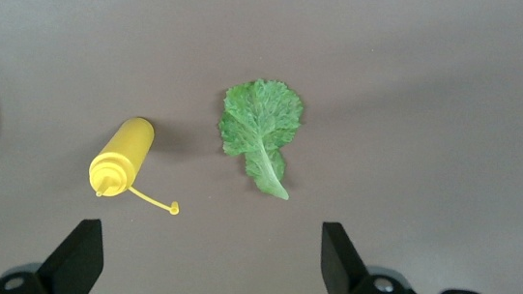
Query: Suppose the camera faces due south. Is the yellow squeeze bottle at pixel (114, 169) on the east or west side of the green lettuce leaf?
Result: East
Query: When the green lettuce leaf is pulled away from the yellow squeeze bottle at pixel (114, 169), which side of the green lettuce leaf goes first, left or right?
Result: Right
